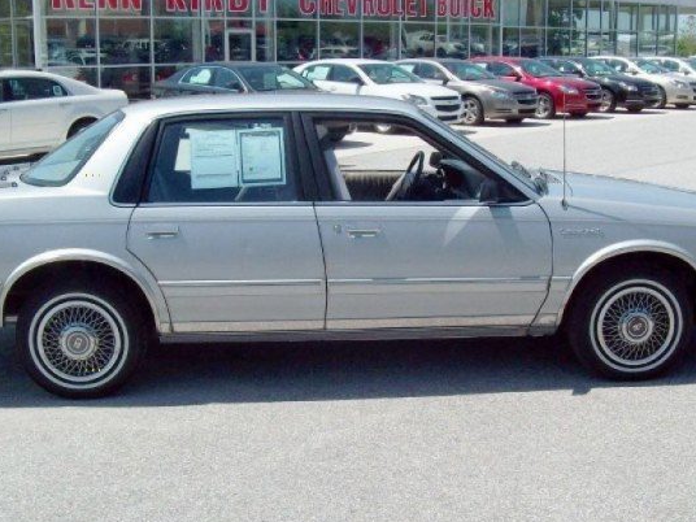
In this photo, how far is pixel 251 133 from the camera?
19.7ft

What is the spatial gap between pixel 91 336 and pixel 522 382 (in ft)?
7.91

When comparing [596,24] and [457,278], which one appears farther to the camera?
[596,24]

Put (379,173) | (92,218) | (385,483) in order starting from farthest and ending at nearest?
(379,173), (92,218), (385,483)

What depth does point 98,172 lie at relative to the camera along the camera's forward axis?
586cm

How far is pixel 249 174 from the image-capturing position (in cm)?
594

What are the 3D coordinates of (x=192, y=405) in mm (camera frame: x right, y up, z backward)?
(-832, -776, -5769)

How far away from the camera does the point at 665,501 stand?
446 cm

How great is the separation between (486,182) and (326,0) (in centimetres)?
2976

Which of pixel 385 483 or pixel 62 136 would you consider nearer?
pixel 385 483

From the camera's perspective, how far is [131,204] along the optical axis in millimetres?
5799

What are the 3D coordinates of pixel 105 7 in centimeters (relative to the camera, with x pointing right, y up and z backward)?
(-657, 687, -2959)

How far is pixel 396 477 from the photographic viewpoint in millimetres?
4740

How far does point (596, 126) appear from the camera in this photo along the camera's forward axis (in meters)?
25.8

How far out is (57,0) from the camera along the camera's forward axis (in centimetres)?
2882

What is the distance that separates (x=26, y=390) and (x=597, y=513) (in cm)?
334

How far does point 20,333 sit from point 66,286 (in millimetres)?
364

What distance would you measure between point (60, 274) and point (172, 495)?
1.76m

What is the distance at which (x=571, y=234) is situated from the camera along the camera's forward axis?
5939mm

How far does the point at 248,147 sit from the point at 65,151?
3.97 feet

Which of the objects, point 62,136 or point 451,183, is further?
point 62,136

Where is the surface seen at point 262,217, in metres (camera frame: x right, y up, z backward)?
(-0.46, 0.23, -5.81)

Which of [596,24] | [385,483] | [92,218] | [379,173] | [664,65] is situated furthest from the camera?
[596,24]
